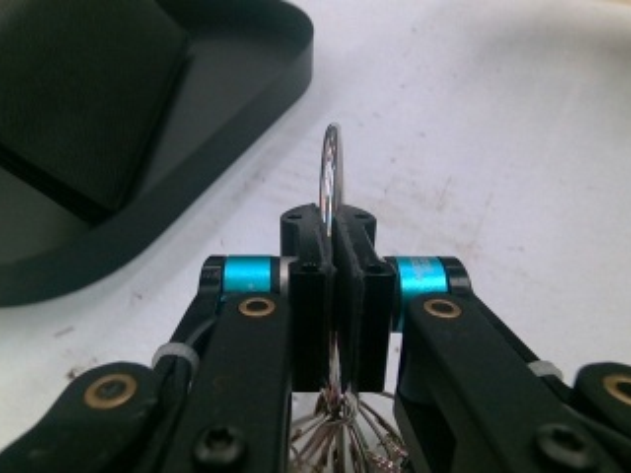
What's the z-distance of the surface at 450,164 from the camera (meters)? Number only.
0.252
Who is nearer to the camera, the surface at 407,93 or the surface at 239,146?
surface at 239,146
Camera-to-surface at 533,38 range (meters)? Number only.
0.356
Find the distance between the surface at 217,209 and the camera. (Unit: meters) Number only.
0.224
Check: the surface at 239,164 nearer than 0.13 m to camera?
No.
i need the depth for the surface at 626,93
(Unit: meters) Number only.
0.304
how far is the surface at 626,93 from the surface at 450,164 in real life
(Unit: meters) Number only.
0.153
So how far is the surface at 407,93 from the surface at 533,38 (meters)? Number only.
0.140
